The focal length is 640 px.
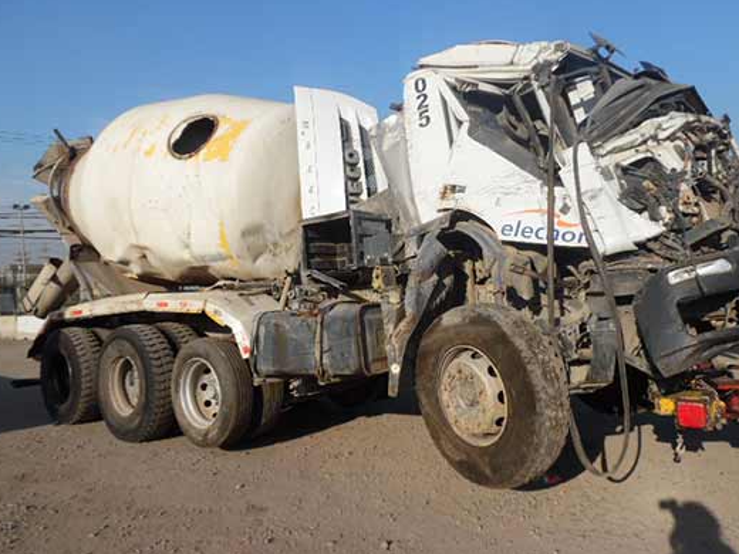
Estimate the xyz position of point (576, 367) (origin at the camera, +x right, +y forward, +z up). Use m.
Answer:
(1.35, 4.17, -0.59)

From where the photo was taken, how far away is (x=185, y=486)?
4.90 metres

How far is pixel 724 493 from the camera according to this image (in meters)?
4.23

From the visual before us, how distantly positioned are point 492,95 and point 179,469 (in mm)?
3954

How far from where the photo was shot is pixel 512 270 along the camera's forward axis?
13.9 feet

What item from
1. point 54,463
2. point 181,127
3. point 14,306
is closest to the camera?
point 54,463

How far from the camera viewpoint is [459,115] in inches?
194

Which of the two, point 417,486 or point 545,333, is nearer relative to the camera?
point 545,333

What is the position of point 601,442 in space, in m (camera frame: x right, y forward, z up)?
(2.00, 5.50, -1.42)

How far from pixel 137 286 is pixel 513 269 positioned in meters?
5.46

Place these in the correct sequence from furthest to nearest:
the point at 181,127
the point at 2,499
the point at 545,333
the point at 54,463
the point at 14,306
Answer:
the point at 14,306, the point at 181,127, the point at 54,463, the point at 2,499, the point at 545,333

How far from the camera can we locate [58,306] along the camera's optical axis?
8.76 m

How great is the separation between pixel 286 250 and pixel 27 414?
14.7 feet

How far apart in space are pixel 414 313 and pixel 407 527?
143 cm

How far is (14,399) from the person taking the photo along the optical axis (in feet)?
30.9

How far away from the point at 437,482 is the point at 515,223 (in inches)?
77.8

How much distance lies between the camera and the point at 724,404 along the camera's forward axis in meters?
4.02

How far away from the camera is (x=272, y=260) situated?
6.39 meters

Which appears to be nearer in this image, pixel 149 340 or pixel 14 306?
pixel 149 340

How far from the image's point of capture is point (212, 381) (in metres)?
6.01

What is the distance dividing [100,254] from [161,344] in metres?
2.32

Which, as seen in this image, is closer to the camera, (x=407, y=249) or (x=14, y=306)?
(x=407, y=249)

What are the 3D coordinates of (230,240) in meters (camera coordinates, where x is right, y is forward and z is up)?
(-1.36, 6.32, 0.36)
